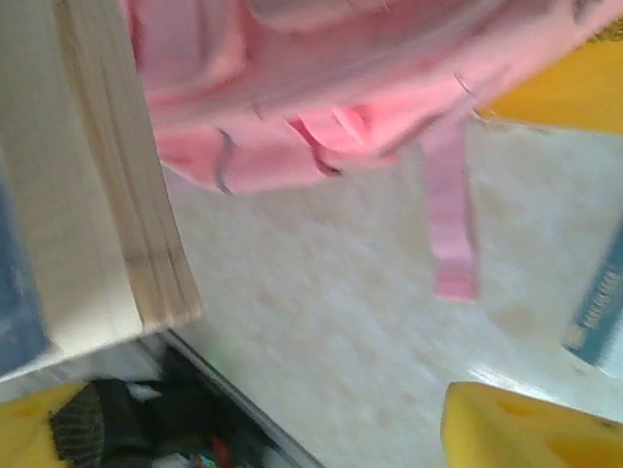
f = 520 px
Q: the pink strap at column 446, row 219 vs the bag at column 374, row 7, which is further away
A: pink strap
Q: the surface at column 509, row 28 further from lens than the surface at column 583, row 394
Return a boolean.
A: False
Q: Looking at this photo, would you say the surface at column 532, row 428 is nearer to the camera than the surface at column 363, row 329? Return a boolean.
A: True
Q: distance between the pink strap at column 446, row 219 and the bag at column 374, row 7? [m]
A: 0.142
Q: Give me the depth of the surface at column 428, row 416. [m]
A: 0.335
Q: Please report the distance between the lens and the surface at column 396, row 179. [m]
A: 0.346
Q: From the camera, how far is the surface at column 192, row 365? [m]
A: 0.543
Q: Calculate the distance from the surface at column 428, row 416 to the surface at column 363, row 329. [m]
A: 0.070
